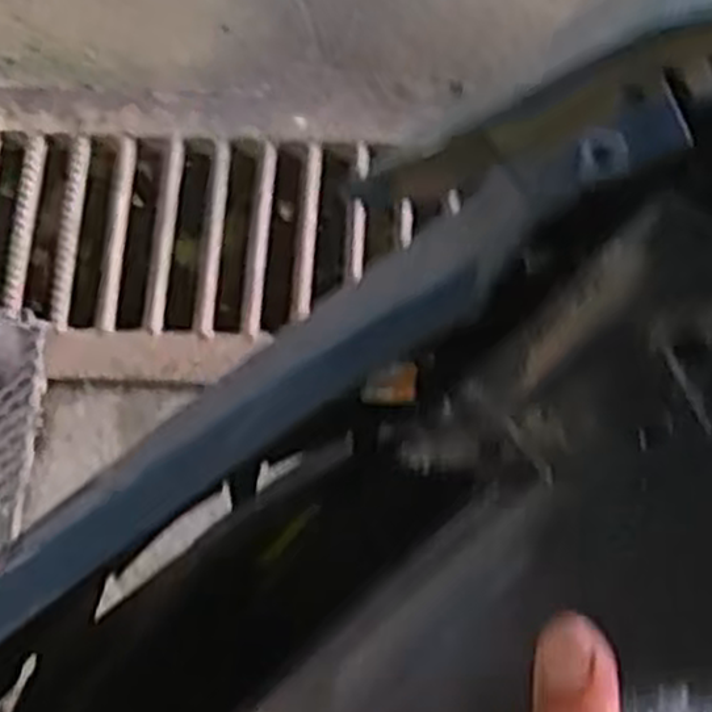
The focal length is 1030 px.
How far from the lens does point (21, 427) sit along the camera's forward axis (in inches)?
41.59

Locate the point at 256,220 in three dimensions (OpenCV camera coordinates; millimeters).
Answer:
(-114, -159, 1206)

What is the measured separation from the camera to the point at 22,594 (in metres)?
0.428

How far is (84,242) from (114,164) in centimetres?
9.5

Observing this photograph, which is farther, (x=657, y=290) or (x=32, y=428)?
(x=32, y=428)

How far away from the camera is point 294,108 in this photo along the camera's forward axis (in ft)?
3.627

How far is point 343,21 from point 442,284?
0.817 meters

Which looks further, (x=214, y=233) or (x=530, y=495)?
(x=214, y=233)

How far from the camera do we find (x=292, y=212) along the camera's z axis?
1.196 meters

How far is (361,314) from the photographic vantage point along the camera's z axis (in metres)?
0.469

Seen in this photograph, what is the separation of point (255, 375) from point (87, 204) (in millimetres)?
803

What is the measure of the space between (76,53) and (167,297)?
0.299 meters

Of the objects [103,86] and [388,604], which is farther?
[103,86]

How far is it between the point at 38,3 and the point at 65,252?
0.280 meters

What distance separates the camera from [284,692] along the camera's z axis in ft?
1.029

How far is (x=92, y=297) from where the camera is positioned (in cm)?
121.2

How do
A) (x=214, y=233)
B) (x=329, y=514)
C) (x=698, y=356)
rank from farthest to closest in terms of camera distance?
(x=214, y=233) > (x=329, y=514) > (x=698, y=356)

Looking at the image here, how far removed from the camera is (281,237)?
3.996 ft

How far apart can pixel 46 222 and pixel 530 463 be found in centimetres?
106.3

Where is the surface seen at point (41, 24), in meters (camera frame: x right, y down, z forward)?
(-0.348, -0.370, 1.162)

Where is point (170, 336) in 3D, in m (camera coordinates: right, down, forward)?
(-0.188, -0.020, 1.072)

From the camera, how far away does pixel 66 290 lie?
1.219 metres

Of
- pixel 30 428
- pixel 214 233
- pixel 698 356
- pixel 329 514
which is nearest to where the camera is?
pixel 698 356
